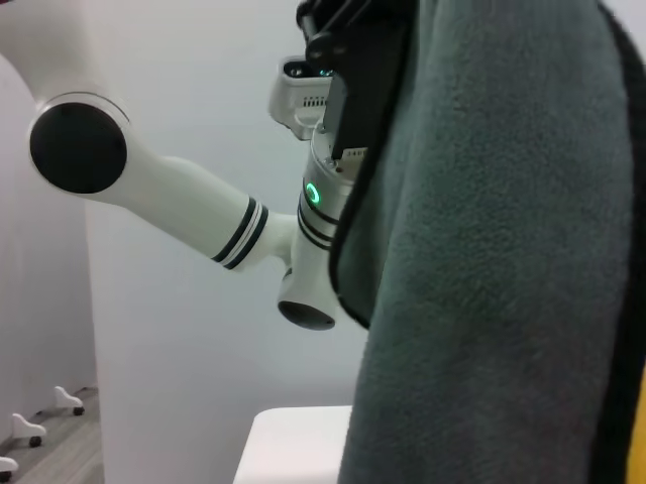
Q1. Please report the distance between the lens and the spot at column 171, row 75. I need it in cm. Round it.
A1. About 80 cm from the camera.

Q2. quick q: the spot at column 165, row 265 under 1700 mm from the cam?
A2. yes

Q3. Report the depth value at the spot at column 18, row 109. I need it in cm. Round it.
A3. About 364 cm.

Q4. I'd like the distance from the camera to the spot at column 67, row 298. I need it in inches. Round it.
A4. About 164 in from the camera.

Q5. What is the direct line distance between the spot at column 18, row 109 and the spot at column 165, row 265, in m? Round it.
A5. My estimate is 3.35 m.

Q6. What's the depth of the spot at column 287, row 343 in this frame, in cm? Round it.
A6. Depth: 83 cm.

